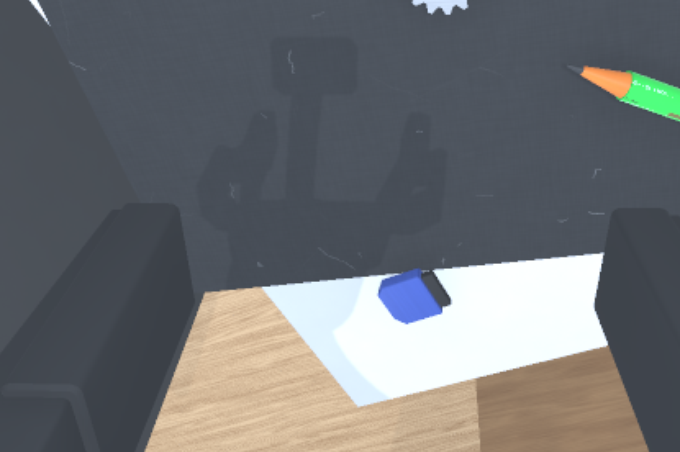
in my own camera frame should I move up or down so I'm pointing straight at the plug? down
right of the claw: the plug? yes
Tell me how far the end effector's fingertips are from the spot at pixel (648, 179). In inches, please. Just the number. 12.3
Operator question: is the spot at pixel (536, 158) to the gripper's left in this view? no
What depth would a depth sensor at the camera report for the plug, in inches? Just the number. 16.8
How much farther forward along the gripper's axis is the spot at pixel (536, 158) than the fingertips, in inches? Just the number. 9.6
